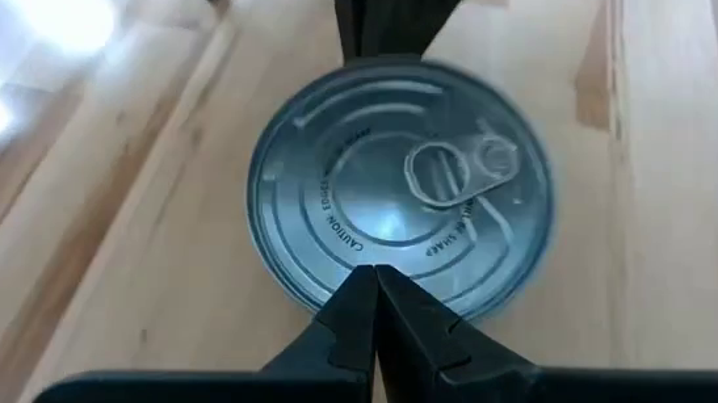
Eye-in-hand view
Input: Say how much deeper the spot at [139, 41] sits than the spot at [469, 87]. In mm, please. No need to be exact.
Output: 67 mm
Input: I want to know how far the spot at [469, 87] is from the spot at [659, 267]. In mm, please. No need to be exact.
Output: 86 mm
Input: Tell me whether the spot at [450, 297] is closer to the camera than the spot at [120, 366]. Answer yes or no.
Output: yes
